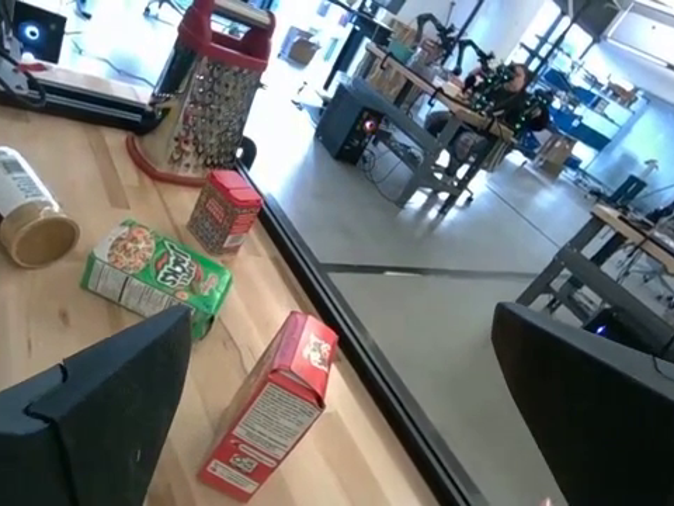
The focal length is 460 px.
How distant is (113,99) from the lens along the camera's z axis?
0.687m

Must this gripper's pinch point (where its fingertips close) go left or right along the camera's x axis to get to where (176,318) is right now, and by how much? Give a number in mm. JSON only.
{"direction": "left", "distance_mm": 39}

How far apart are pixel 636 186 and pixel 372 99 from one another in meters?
2.910

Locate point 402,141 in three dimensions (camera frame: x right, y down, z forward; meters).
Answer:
(0.523, -0.904, 3.728)

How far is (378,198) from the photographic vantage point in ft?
11.168

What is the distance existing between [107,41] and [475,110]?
262.4cm

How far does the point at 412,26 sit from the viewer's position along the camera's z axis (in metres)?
3.527

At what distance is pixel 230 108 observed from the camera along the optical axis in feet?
2.036

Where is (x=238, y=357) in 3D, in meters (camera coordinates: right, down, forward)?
(-0.097, 0.102, 0.441)

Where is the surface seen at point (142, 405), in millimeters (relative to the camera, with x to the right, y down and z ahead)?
(-35, 27, 80)

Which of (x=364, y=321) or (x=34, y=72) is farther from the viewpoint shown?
(x=364, y=321)

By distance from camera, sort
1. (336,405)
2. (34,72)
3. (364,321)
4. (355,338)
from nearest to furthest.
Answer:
(336,405) < (355,338) < (34,72) < (364,321)

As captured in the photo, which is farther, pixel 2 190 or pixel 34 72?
pixel 34 72

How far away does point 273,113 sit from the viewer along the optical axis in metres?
3.756

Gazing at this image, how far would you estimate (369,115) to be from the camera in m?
3.554

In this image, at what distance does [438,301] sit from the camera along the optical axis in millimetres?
2660

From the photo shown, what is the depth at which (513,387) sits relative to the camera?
10.2cm

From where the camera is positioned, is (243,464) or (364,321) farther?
(364,321)

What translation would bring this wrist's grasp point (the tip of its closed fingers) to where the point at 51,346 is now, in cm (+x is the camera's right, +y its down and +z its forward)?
(-23.3, 5.7, 24.1)

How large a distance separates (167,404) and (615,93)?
217.75 inches

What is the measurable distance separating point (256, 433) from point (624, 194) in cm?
528.2

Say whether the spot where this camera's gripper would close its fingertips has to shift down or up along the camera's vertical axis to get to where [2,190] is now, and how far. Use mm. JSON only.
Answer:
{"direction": "up", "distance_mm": 72}

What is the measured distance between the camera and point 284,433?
294mm

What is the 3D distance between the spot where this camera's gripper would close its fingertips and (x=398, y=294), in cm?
242.0

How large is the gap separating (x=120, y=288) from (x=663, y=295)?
3298 millimetres

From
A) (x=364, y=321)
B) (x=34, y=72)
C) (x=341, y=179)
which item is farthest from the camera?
(x=341, y=179)

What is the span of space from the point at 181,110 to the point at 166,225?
15.8 cm
